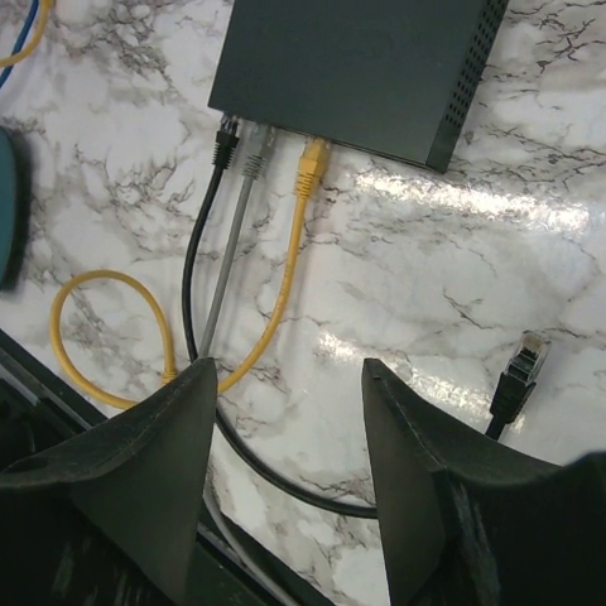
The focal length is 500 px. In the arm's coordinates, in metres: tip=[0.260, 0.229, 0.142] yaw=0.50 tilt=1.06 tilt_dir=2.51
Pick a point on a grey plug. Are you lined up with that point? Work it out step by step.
Grey plug: pixel (256, 142)
Spot straight below the gripper: (446, 350)
Gap right in the image ≈ -0.108 m
Gap up in the image ≈ 0.125 m
Image right, in the arm's axes = (cos(yaw), sin(yaw)) = (cos(0.50), sin(0.50)) = (0.878, 0.479)
Image up, in the arm's axes = (-sin(yaw), cos(yaw)) = (-0.479, 0.878)
Move = gap right × image right + gap up × image up = -0.108 × (0.878, 0.479) + 0.125 × (-0.479, 0.878) = (-0.155, 0.058) m
Goal = tip + move = (0.260, 0.229) + (-0.155, 0.058) = (0.105, 0.287) m
Distance to move = √((-0.155)² + 0.058²) = 0.165 m
Lined up (within 0.02 m)? 0.165 ≥ 0.02, so no
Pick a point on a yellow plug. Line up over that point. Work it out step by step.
Yellow plug: pixel (311, 166)
Spot straight below the gripper: (446, 350)
Gap right in the image ≈ -0.067 m
Gap up in the image ≈ 0.103 m
Image right, in the arm's axes = (cos(yaw), sin(yaw)) = (cos(0.50), sin(0.50)) = (0.878, 0.479)
Image up, in the arm's axes = (-sin(yaw), cos(yaw)) = (-0.479, 0.878)
Move = gap right × image right + gap up × image up = -0.067 × (0.878, 0.479) + 0.103 × (-0.479, 0.878) = (-0.108, 0.058) m
Goal = tip + move = (0.260, 0.229) + (-0.108, 0.058) = (0.152, 0.287) m
Distance to move = √((-0.108)² + 0.058²) = 0.123 m
Lined up to begin with (within 0.02 m)? 0.123 ≥ 0.02, so no
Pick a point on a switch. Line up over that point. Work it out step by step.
Switch: pixel (355, 70)
Spot straight below the gripper: (446, 350)
Gap right in the image ≈ -0.032 m
Gap up in the image ≈ 0.142 m
Image right, in the arm's axes = (cos(yaw), sin(yaw)) = (cos(0.50), sin(0.50)) = (0.878, 0.479)
Image up, in the arm's axes = (-sin(yaw), cos(yaw)) = (-0.479, 0.878)
Move = gap right × image right + gap up × image up = -0.032 × (0.878, 0.479) + 0.142 × (-0.479, 0.878) = (-0.096, 0.109) m
Goal = tip + move = (0.260, 0.229) + (-0.096, 0.109) = (0.164, 0.338) m
Distance to move = √((-0.096)² + 0.109²) = 0.145 m
Lined up to begin with (within 0.02 m)? 0.145 ≥ 0.02, so no
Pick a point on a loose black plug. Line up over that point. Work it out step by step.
Loose black plug: pixel (519, 371)
Spot straight below the gripper: (446, 350)
Gap right in the image ≈ 0.040 m
Gap up in the image ≈ -0.007 m
Image right, in the arm's axes = (cos(yaw), sin(yaw)) = (cos(0.50), sin(0.50)) = (0.878, 0.479)
Image up, in the arm's axes = (-sin(yaw), cos(yaw)) = (-0.479, 0.878)
Move = gap right × image right + gap up × image up = 0.040 × (0.878, 0.479) + (-0.007) × (-0.479, 0.878) = (0.038, 0.013) m
Goal = tip + move = (0.260, 0.229) + (0.038, 0.013) = (0.298, 0.242) m
Distance to move = √(0.038² + 0.013²) = 0.040 m
Lined up to begin with (within 0.02 m)? 0.040 ≥ 0.02, so no
